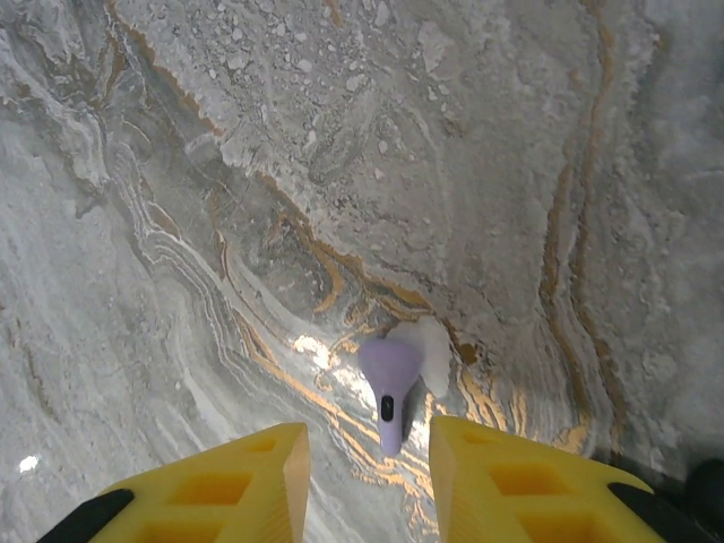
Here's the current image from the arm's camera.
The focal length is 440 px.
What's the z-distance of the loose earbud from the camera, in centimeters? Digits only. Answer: 11.0
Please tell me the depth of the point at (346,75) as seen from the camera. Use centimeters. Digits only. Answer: 11.4
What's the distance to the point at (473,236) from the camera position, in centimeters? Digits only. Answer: 10.8
